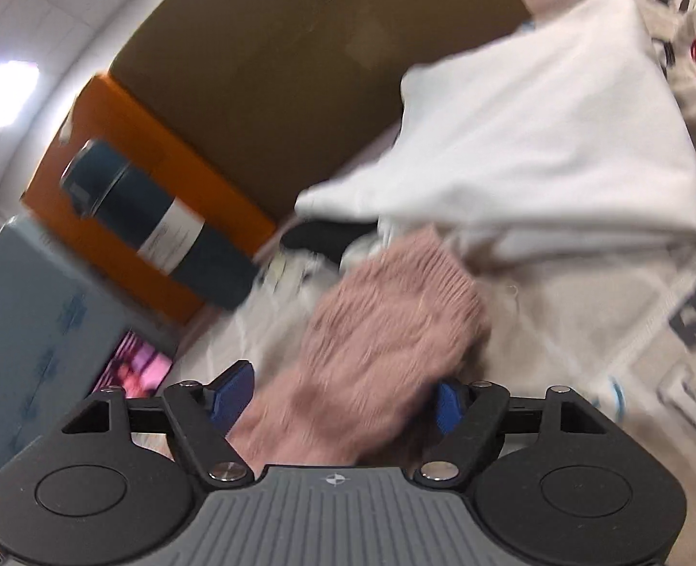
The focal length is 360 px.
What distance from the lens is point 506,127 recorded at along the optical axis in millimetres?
167

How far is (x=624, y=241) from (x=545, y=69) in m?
0.122

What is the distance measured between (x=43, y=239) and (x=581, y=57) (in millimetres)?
523

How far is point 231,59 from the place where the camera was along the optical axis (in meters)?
0.294

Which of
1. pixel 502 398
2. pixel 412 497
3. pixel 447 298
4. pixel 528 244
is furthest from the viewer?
pixel 528 244

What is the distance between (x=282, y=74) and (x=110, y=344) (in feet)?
1.187

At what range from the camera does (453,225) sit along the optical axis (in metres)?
0.164

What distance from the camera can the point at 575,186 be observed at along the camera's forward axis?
0.403 feet

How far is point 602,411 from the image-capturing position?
0.306 ft

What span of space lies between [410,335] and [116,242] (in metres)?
0.377

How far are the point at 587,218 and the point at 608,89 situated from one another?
0.235 feet

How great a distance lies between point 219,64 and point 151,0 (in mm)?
3830

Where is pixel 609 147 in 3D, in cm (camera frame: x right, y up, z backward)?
(11.5, 5.8, -11.8)

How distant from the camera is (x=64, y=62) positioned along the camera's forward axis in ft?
7.405

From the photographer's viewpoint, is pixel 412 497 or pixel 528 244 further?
pixel 528 244

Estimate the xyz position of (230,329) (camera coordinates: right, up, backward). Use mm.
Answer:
(-111, -44, -329)

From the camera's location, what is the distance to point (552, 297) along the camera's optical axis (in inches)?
5.22

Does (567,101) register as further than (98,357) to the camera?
No

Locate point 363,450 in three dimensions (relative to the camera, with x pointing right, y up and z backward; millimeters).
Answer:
(6, -56, -112)

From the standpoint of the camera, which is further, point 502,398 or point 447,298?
point 447,298

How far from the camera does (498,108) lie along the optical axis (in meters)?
0.181

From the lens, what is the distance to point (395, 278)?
13.3 centimetres

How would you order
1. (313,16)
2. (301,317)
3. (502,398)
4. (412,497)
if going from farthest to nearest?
(313,16) > (301,317) > (502,398) > (412,497)
